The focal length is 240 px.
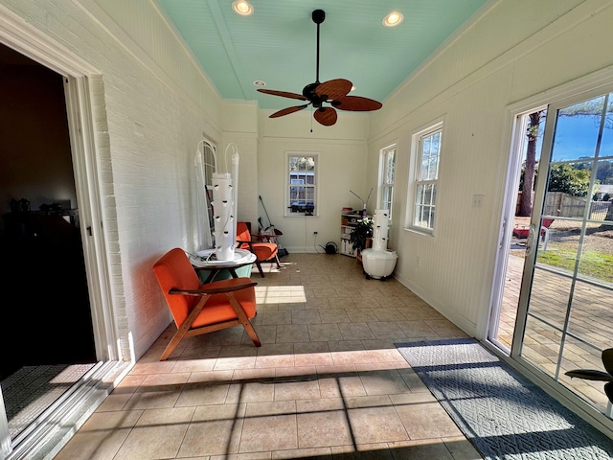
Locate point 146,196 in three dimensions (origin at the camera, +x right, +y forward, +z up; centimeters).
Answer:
(-139, 209, 29)

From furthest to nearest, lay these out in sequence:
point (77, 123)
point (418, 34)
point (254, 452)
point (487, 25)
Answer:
point (418, 34) → point (487, 25) → point (77, 123) → point (254, 452)

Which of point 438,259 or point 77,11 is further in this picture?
point 438,259

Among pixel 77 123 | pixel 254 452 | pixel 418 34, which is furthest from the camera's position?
pixel 418 34

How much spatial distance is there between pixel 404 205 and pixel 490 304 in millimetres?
1894

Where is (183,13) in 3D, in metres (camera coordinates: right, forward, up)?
(-1.17, 2.30, 2.05)

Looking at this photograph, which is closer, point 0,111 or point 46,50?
point 46,50

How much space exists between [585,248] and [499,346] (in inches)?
43.2

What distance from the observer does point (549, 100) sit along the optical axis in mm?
1679

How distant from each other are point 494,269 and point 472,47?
2094 millimetres

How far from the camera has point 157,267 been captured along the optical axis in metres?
1.79

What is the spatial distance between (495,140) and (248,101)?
159 inches

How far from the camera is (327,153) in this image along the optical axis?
5.37m

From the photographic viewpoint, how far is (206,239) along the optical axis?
11.2ft

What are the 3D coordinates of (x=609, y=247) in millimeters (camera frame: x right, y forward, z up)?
(1768, 1408, -103)

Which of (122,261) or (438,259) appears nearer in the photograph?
(122,261)

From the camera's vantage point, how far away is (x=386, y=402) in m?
1.59

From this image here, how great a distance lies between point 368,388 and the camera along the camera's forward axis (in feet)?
5.56

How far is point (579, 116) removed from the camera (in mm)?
1556

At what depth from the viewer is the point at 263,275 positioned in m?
4.02

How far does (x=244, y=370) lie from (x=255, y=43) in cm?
334

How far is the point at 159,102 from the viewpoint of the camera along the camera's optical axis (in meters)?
2.29

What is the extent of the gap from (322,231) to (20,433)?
4.89 metres
